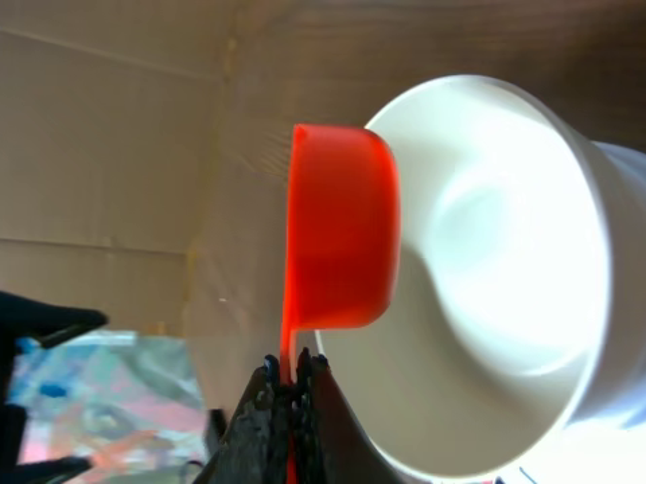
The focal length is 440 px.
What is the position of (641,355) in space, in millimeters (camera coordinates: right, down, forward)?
(110, 40, 163)

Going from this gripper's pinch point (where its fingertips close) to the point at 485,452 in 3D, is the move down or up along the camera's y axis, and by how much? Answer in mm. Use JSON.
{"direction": "down", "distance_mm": 43}

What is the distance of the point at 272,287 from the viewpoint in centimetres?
57.0

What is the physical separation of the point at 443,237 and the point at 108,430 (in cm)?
113.6

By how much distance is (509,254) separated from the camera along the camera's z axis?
228 mm

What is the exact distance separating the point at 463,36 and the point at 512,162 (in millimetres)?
153

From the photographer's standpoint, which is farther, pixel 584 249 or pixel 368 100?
pixel 368 100

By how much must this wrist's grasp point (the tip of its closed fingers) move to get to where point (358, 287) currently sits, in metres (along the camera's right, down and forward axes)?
(0.018, -0.024, 0.003)

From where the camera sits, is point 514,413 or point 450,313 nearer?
point 514,413

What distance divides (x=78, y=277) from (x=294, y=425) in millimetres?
990

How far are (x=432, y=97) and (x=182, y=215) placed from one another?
83.1 centimetres

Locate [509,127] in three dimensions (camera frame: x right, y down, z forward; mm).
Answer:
(74, -46, 183)

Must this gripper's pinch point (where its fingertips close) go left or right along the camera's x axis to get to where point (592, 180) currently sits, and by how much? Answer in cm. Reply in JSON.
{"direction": "right", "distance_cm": 8.6}

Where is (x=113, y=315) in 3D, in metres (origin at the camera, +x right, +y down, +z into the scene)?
(-0.484, 0.170, 0.965)

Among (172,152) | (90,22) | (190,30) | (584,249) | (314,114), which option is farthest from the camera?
(172,152)

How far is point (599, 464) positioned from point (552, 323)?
0.203 ft

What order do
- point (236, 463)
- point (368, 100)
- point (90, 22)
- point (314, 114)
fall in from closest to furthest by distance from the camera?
point (236, 463) < point (368, 100) < point (314, 114) < point (90, 22)

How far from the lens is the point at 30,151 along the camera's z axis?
773mm

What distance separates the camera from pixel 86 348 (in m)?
0.967

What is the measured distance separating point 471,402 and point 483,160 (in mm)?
119

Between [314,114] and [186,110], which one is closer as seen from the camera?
[314,114]

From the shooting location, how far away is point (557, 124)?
14.0 cm

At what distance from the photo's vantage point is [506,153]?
212mm

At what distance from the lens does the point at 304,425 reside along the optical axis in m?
0.070

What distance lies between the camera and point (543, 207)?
0.211 m

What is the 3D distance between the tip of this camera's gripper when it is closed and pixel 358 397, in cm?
14.7

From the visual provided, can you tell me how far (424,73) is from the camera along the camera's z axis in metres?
0.355
